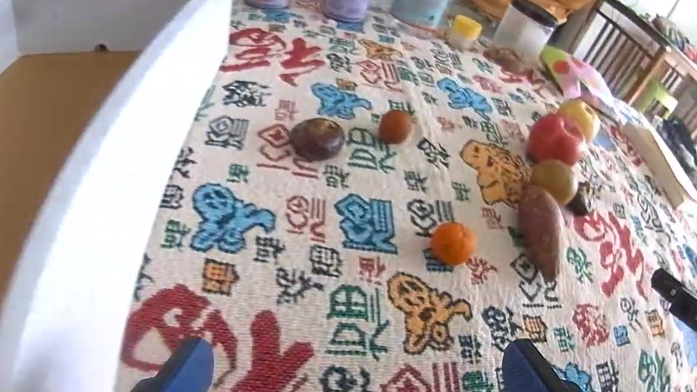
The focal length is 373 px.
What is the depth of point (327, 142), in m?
0.29
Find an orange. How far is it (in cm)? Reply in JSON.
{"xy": [453, 243], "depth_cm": 26.0}
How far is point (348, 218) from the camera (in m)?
0.27
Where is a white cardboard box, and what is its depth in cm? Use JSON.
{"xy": [76, 175], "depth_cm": 12.1}
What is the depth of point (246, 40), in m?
0.39
